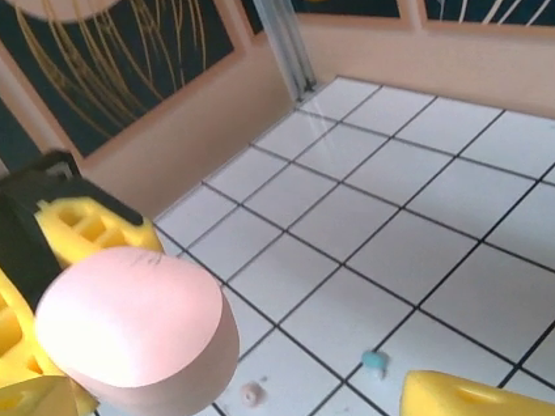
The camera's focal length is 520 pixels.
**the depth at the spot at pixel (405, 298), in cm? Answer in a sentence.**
The camera is separated from the spot at pixel (405, 298) by 51.7 cm.

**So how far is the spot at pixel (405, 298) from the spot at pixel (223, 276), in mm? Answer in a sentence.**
A straight line from the spot at pixel (405, 298) to the spot at pixel (223, 276) would be 219 mm long.

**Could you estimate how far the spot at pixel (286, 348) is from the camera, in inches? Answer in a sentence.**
The camera sees the spot at pixel (286, 348) at a depth of 20.4 in.

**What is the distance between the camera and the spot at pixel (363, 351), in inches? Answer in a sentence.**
Seen from the camera, the spot at pixel (363, 351) lies at a depth of 19.3 in.

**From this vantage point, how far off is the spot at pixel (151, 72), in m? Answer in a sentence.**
The range from the camera to the spot at pixel (151, 72) is 0.775 m.

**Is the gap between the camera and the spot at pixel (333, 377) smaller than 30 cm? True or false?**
False.

